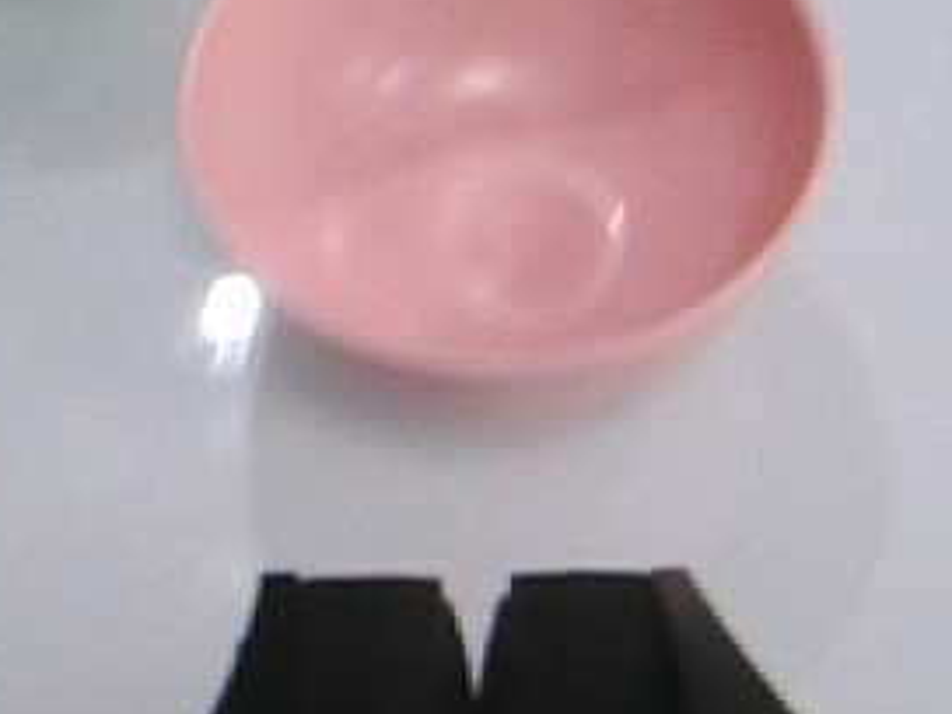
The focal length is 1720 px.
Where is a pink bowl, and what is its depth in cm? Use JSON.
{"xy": [505, 103], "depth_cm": 41.0}
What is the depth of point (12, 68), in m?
0.437
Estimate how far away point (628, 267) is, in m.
0.387
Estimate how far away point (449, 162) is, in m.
0.403
